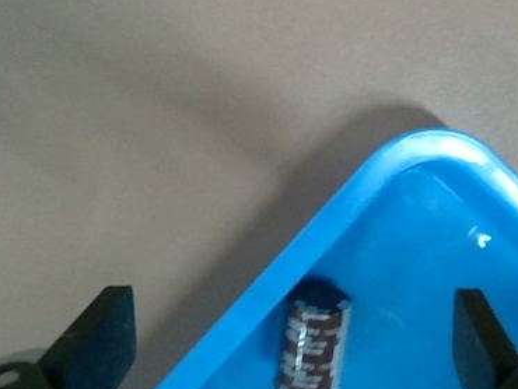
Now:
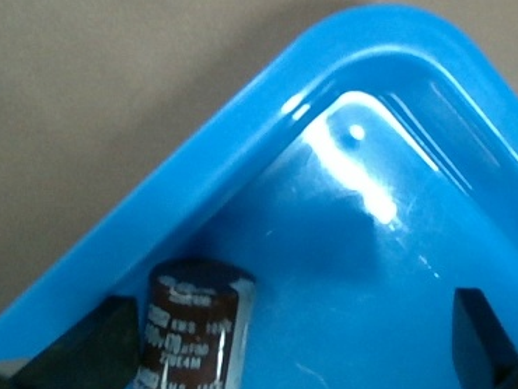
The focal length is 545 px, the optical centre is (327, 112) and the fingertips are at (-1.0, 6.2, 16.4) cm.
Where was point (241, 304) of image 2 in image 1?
[344, 316]
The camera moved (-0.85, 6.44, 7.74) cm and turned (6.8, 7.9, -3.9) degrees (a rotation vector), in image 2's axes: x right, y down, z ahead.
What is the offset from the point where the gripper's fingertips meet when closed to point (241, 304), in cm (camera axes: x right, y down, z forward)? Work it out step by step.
Match in image 1: (344, 316)
Lens distortion: small
With the camera's turn undone = (344, 316) rotated by (-6.8, -7.9, 3.9) degrees = (250, 394)
Shift in y = 394 - 304 = 90 px
Pixels from centre = 394 - 112 = 282 px
Depth = (focal length * move down - pixels from centre * move ahead) / shift = (545 * 6.44 - 282 * 7.74) / 90 = (3509.8 - 2182.68) / 90 = 1327.12 / 90 = 14.7 cm
Right of the camera = (x - centre x) * depth / focal length = (241 - 327) * 14.7 / 545 = -2.3 cm
Down from the camera = (y - centre y) * depth / focal length = (304 - 112) * 14.7 / 545 = 5.2 cm
Offset = (right, down, depth) - fingertips = (-2.3, 5.2, 14.7) - (-1.0, 6.2, 16.4) = (-1.3, -1.0, -1.7) cm
Between the fingers? maybe
